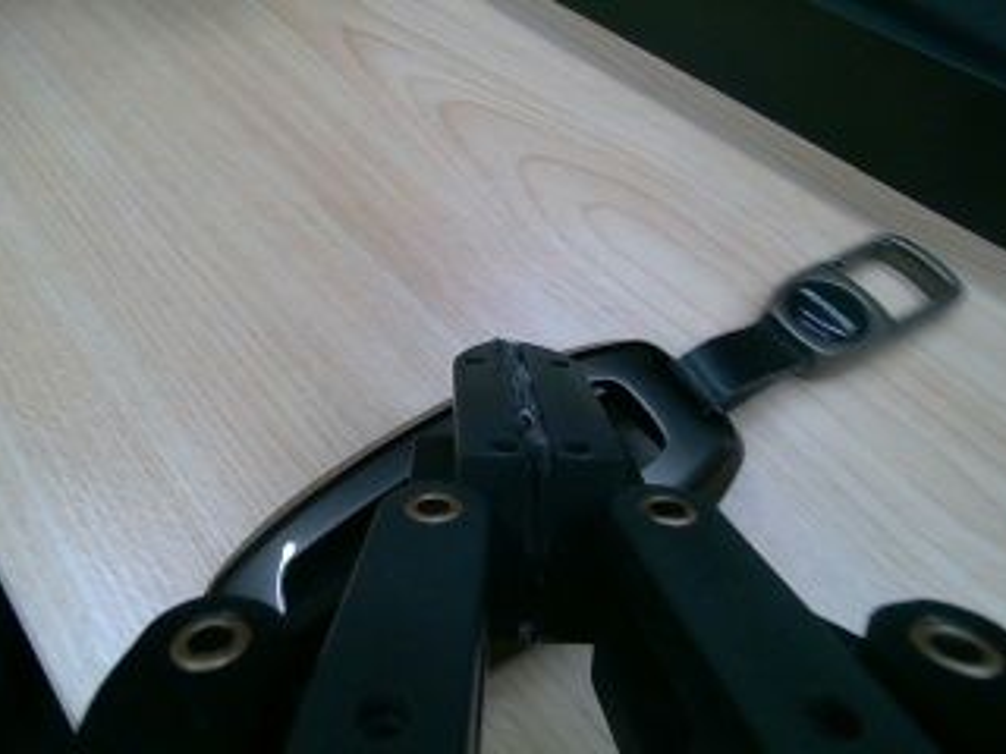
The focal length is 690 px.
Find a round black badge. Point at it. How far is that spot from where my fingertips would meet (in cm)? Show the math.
Where the fingertips would meet: pixel (508, 416), depth ≈ 11.2 cm
Round black badge: pixel (825, 306), depth ≈ 13.5 cm
Ahead = object depth − fingertip depth = 13.5 − 11.2 = 2.3 cm
Right of the fingertips ≈ 6.5 cm
Down from the fingertips ≈ -2.0 cm
Straight-line distance = √(ahead² + right² + down²) = √(2.3² + 6.5² + (-2.0)²) = 7.2 cm
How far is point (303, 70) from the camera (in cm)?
18.8
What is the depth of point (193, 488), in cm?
12.2
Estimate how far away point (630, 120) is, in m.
0.17
